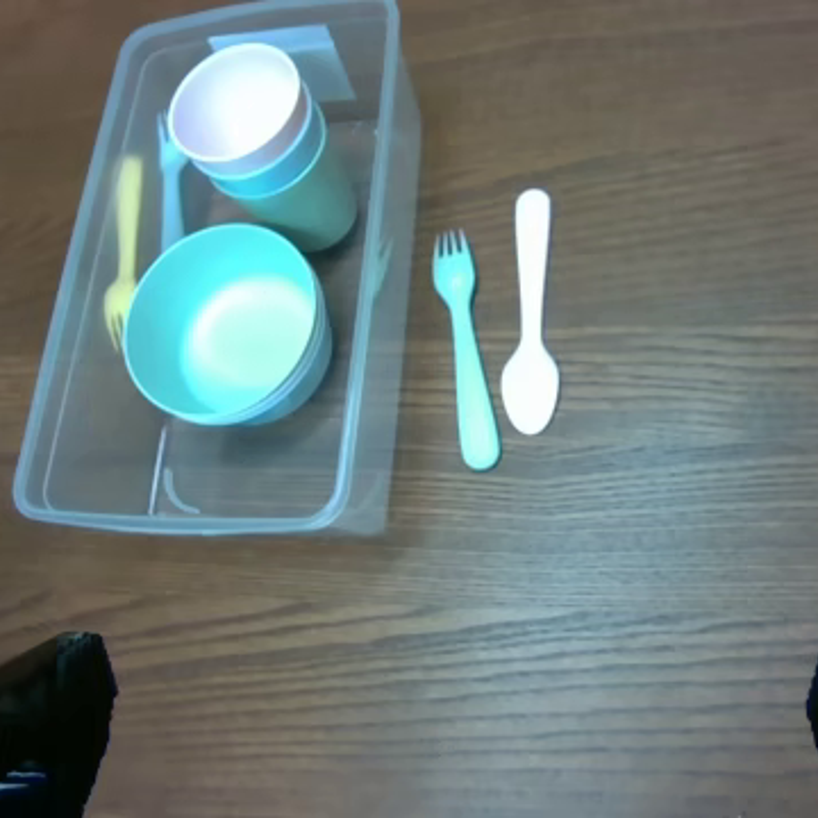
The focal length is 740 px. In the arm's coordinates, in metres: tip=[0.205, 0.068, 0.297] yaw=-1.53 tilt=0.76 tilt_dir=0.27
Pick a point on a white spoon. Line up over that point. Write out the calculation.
White spoon: at (530, 373)
Spot straight below the gripper: (579, 652)
Error right in the picture ≈ -0.023 m
Error up in the picture ≈ 0.154 m
Picture right, in the arm's axes = (cos(yaw), sin(yaw)) = (cos(-1.53), sin(-1.53)) = (0.041, -0.999)
Picture up, in the arm's axes = (-sin(yaw), cos(yaw)) = (0.999, 0.041)
Move = error right × picture right + error up × picture up = -0.023 × (0.041, -0.999) + 0.154 × (0.999, 0.041) = (0.153, 0.029) m
Target = tip + move = (0.205, 0.068) + (0.153, 0.029) = (0.358, 0.097) m
Length of the move = √(0.153² + 0.029²) = 0.156 m
Lined up to begin with (within 0.02 m)? 0.156 ≥ 0.02, so no
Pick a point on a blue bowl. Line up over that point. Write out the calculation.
Blue bowl: at (226, 326)
Spot straight below the gripper: (579, 652)
Error right in the picture ≈ -0.216 m
Error up in the picture ≈ 0.196 m
Picture right, in the arm's axes = (cos(yaw), sin(yaw)) = (cos(-1.53), sin(-1.53)) = (0.041, -0.999)
Picture up, in the arm's axes = (-sin(yaw), cos(yaw)) = (0.999, 0.041)
Move = error right × picture right + error up × picture up = -0.216 × (0.041, -0.999) + 0.196 × (0.999, 0.041) = (0.187, 0.224) m
Target = tip + move = (0.205, 0.068) + (0.187, 0.224) = (0.392, 0.292) m
Length of the move = √(0.187² + 0.224²) = 0.292 m
Lined up to begin with (within 0.02 m)? 0.292 ≥ 0.02, so no
